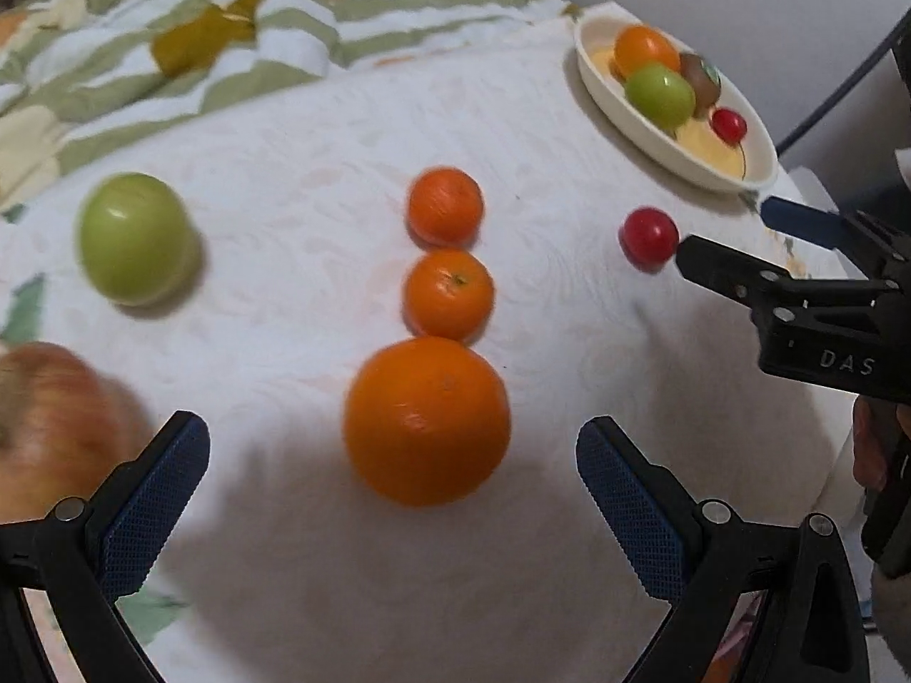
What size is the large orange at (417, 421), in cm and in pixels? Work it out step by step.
Physical size ~ 5.4 cm
Edge pixels: (343, 421), (510, 421)
Size in pixels = 510 - 343 = 167 px
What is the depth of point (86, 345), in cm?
16.0
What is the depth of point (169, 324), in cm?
17.1
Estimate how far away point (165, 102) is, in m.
0.48
